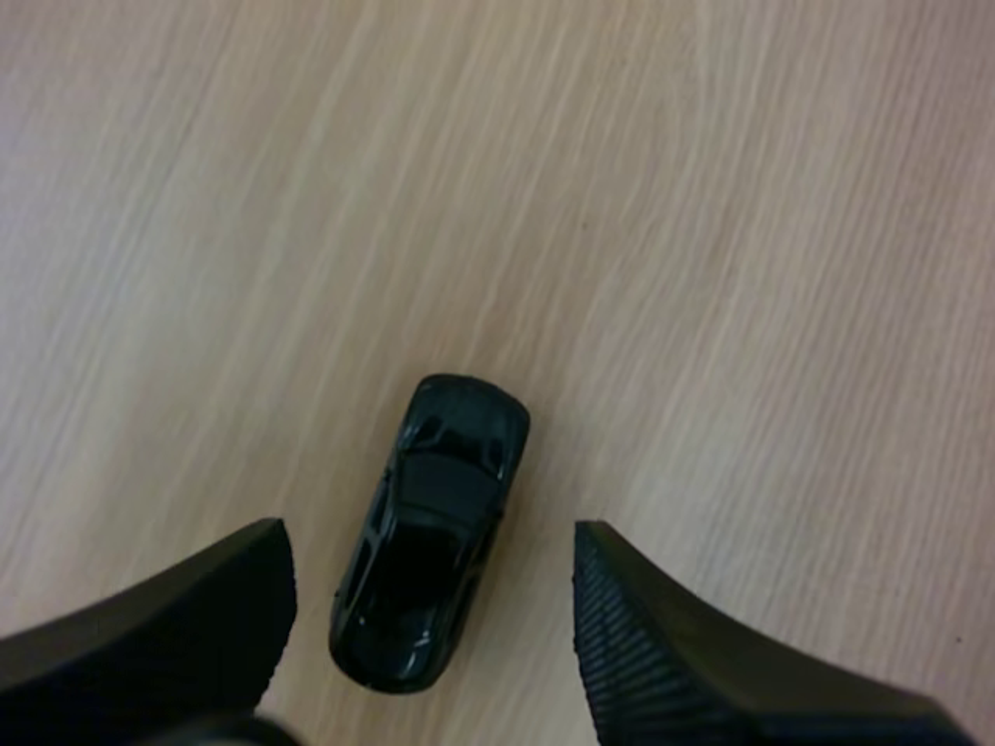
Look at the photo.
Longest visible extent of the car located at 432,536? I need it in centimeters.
6.8 cm

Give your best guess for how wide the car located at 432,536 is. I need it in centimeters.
2.7 cm

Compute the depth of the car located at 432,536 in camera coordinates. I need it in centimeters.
12.4 cm

